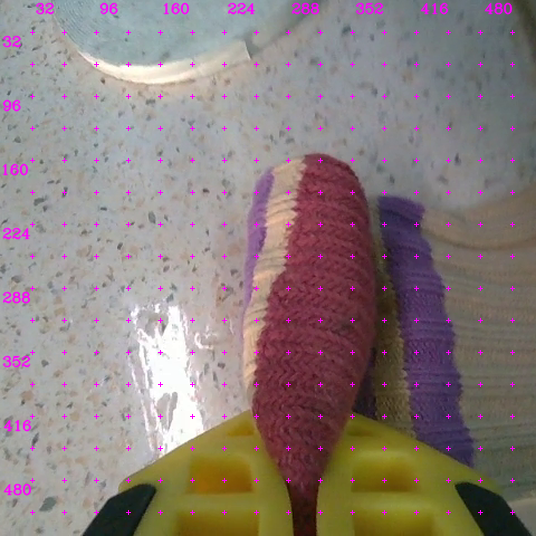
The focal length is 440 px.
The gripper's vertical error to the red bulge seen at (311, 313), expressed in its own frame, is three centimetres up.
